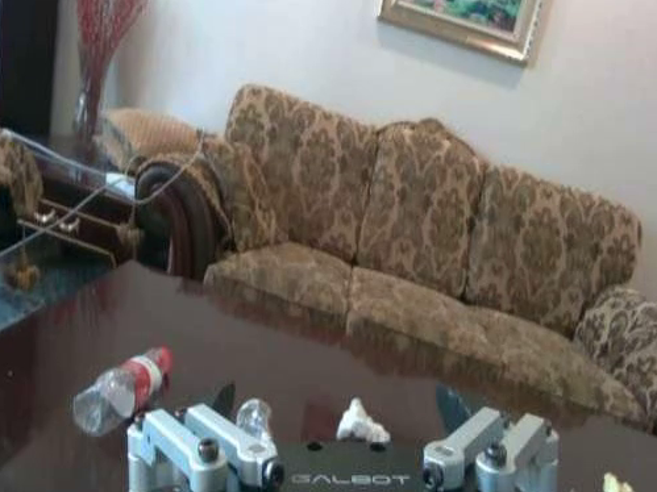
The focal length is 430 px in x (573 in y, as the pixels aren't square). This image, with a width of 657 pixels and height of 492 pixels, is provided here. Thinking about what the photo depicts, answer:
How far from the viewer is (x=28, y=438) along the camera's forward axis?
1.611 ft

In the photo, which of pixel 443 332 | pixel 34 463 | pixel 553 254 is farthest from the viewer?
pixel 553 254

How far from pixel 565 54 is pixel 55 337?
7.822 ft

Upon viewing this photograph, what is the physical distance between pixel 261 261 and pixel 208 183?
11.67 inches

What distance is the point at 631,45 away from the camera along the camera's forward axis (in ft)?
7.072

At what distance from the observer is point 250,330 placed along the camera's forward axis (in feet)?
3.145

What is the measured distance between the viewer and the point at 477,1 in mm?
2178

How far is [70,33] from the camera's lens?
7.798 feet

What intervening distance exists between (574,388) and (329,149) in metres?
1.241

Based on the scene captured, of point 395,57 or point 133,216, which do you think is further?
point 395,57

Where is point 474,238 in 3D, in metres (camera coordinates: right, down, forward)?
(0.689, -0.026, 2.029)

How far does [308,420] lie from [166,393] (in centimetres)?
22.7

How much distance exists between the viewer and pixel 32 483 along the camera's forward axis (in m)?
0.439

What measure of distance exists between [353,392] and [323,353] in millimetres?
140

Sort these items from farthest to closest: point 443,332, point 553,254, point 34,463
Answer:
point 553,254 → point 443,332 → point 34,463

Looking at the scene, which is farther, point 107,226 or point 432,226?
point 432,226

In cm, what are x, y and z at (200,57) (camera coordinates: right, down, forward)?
(-70.5, -78.3, 233.2)

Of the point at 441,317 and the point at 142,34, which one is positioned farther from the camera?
the point at 142,34

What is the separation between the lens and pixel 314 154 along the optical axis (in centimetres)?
203.8

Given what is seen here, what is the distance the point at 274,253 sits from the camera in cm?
171.9

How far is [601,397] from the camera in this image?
1.462m

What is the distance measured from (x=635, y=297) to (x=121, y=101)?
267.6 cm

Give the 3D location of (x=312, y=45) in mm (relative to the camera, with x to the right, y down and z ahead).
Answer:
(-85, -804, 2275)
